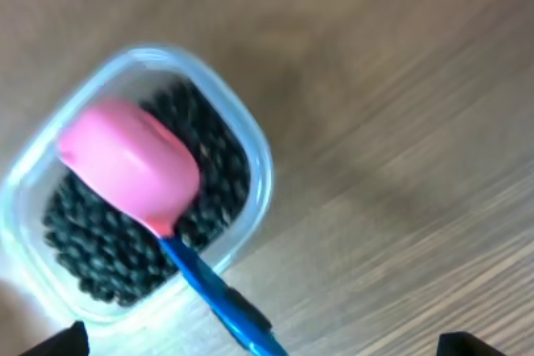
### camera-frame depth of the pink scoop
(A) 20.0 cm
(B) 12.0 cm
A

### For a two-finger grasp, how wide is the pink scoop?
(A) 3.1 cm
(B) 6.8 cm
B

